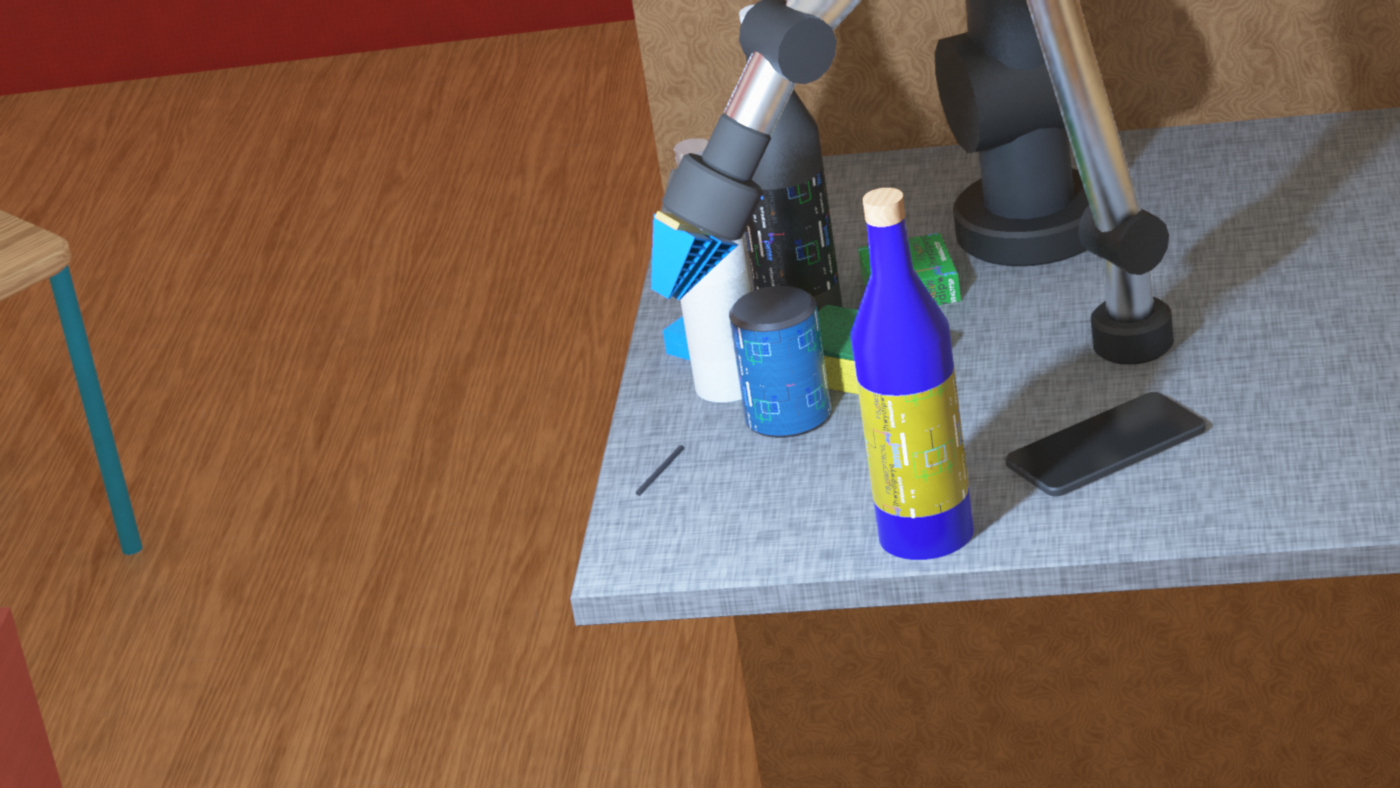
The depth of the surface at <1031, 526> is 2.68 metres.
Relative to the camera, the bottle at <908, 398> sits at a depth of 2.59 metres.
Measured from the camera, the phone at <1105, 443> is 2.76 metres away.
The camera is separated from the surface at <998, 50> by 2.98 metres.
